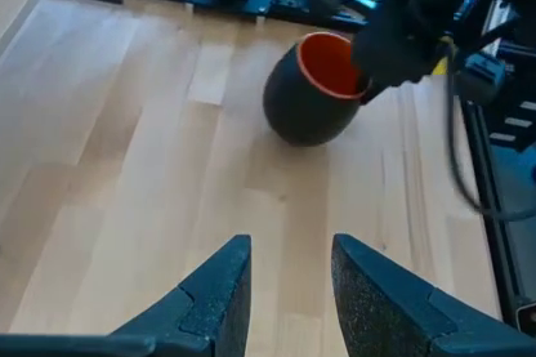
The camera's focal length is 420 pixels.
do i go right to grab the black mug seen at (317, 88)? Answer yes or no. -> Yes.
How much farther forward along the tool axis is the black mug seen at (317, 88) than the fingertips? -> Estimated 31 cm.
